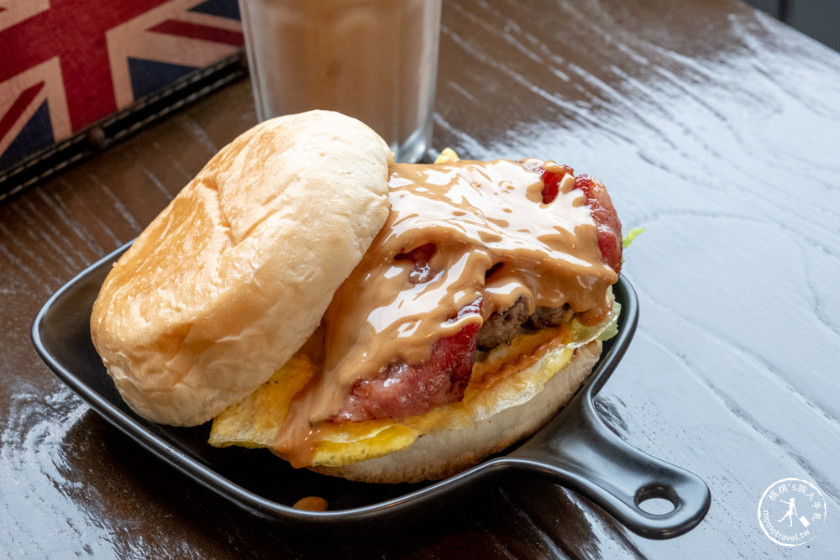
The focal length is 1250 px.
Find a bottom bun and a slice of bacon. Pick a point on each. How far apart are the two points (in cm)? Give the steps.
Bottom bun: pixel (483, 429), depth ~ 38.4 cm
Slice of bacon: pixel (461, 347), depth ~ 37.3 cm
Offset across the image ~ 2.7 cm
Depth offset = 38.4 - 37.3 = 1.1 cm
Total distance = sqrt(offset across the image**2 + depth offset**2) = sqrt(2.7**2 + 1.1**2) = 2.9 cm
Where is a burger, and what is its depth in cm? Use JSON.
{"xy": [364, 300], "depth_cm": 38.1}
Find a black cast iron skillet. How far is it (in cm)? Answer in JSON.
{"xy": [364, 503], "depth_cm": 39.2}
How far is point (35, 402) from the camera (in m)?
0.446
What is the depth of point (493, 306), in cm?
38.1
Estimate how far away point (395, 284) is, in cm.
38.1
